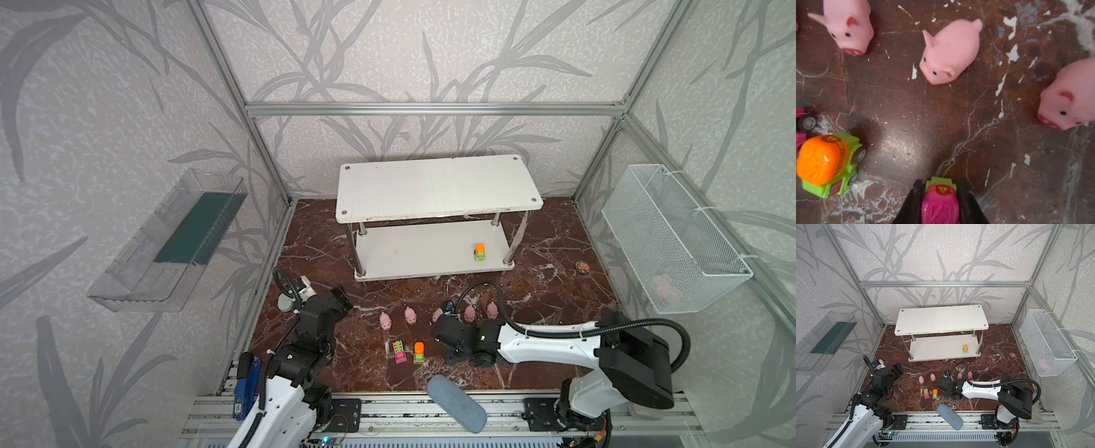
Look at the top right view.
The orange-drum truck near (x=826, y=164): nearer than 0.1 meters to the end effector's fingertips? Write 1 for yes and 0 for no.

1

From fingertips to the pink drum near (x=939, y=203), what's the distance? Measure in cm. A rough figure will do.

around 2 centimeters

